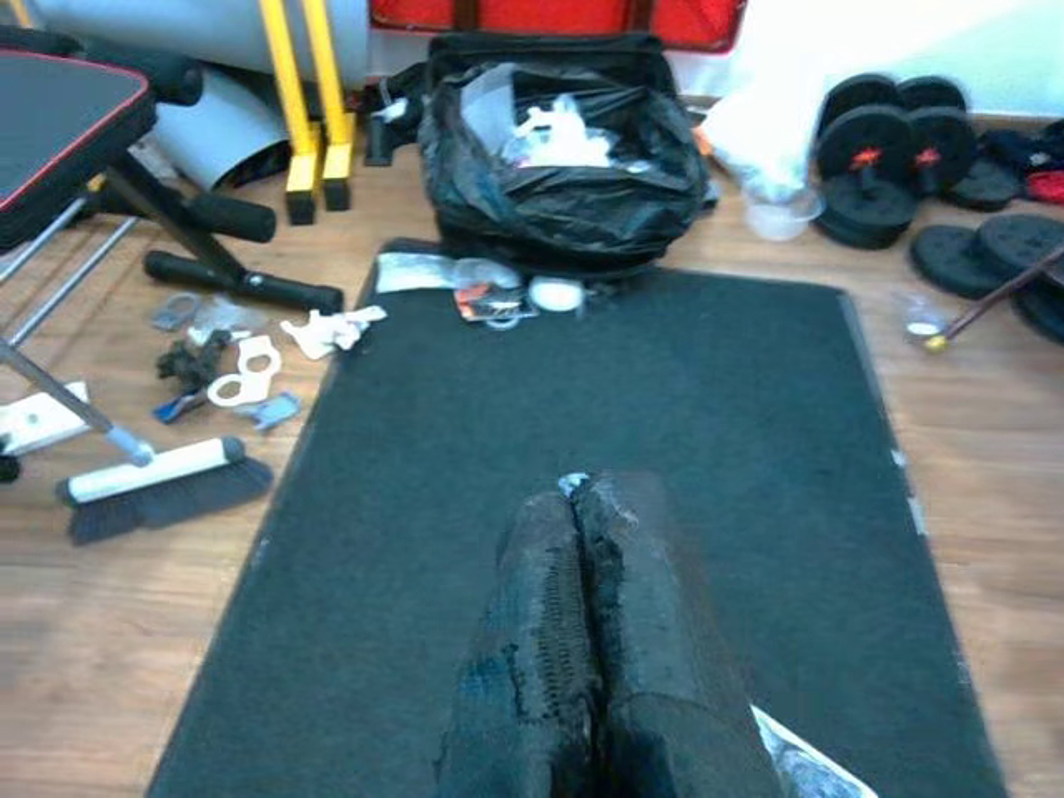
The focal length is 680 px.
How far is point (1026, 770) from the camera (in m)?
0.778
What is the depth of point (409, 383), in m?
1.085
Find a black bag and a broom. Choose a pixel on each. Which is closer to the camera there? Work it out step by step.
Black bag: pixel (544, 220), depth ≈ 112.5 cm
Broom: pixel (153, 491), depth ≈ 87.8 cm
Comparison: 87.8 < 112.5
Closer: broom
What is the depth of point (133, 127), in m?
0.738
